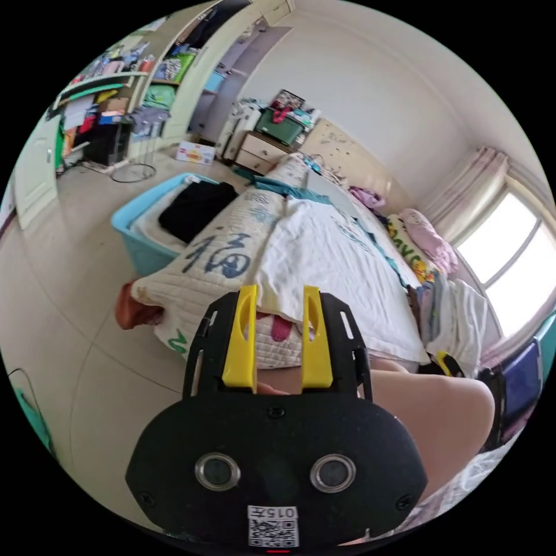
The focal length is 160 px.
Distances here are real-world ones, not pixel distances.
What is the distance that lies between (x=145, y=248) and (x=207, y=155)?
154.1 cm

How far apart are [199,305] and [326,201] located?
664 millimetres

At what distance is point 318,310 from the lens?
3.69 inches

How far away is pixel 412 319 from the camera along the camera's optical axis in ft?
1.431

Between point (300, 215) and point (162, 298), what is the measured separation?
349 millimetres

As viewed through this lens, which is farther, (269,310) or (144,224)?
(144,224)

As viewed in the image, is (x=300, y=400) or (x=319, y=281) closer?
(x=300, y=400)

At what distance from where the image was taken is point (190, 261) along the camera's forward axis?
203mm

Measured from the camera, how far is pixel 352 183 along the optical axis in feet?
5.936

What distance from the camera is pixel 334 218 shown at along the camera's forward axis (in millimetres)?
543

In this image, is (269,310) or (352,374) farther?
(269,310)

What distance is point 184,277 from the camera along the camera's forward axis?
18.8 centimetres

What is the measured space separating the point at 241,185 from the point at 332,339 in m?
1.700

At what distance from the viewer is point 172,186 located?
0.580 metres

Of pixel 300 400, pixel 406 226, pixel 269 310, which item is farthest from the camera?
pixel 406 226

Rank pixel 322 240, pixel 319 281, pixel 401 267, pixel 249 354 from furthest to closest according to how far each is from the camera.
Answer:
pixel 401 267 > pixel 322 240 > pixel 319 281 > pixel 249 354

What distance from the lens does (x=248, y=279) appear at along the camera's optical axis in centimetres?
20.7

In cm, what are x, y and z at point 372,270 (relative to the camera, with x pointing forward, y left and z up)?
(43.6, -27.3, 3.5)

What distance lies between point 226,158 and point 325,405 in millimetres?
2135

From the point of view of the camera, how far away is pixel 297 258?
0.270m

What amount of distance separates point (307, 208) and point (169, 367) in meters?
0.692

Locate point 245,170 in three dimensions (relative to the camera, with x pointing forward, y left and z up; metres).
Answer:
(1.524, 0.373, 1.233)

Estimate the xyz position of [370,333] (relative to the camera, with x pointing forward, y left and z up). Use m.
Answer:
(0.267, -0.168, -0.095)
